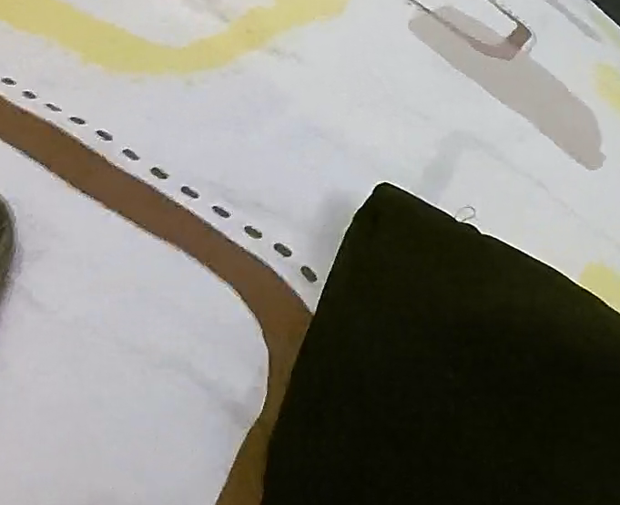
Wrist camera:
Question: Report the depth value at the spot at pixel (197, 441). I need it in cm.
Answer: 13.7 cm

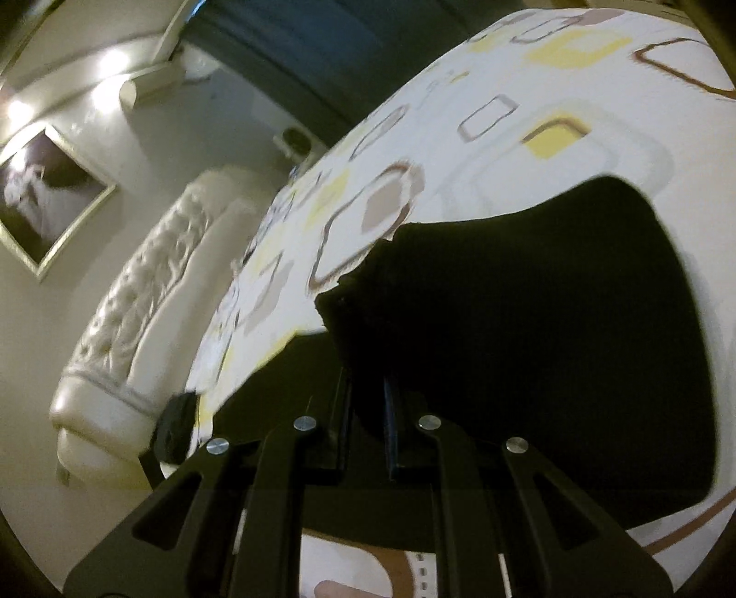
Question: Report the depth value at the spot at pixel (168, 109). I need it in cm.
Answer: 169.0 cm

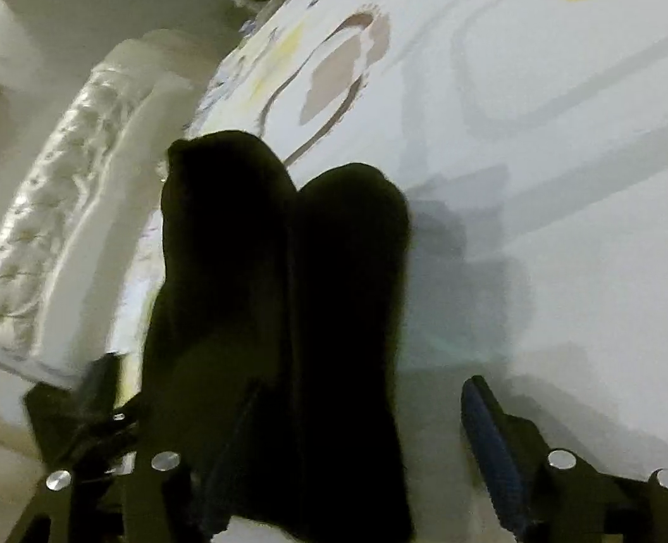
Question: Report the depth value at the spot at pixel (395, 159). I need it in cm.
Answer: 22.5 cm

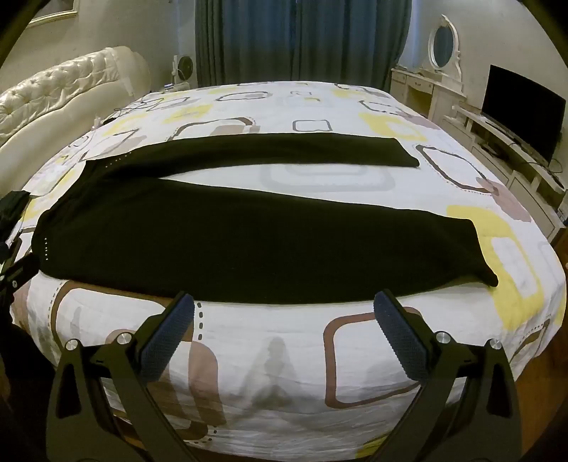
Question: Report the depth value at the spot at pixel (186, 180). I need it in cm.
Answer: 36.0 cm

